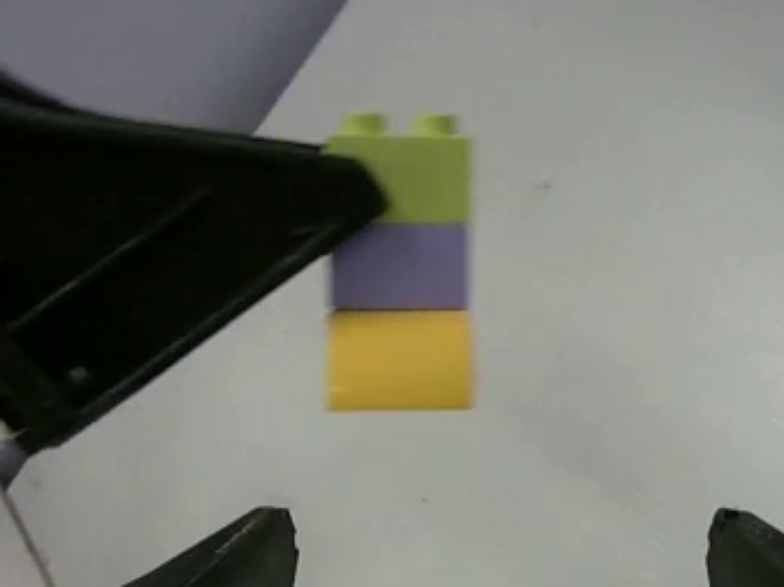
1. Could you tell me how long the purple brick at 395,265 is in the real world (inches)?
1.2 inches
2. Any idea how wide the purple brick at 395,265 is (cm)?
1.9 centimetres
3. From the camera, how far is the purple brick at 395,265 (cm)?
20.4 centimetres
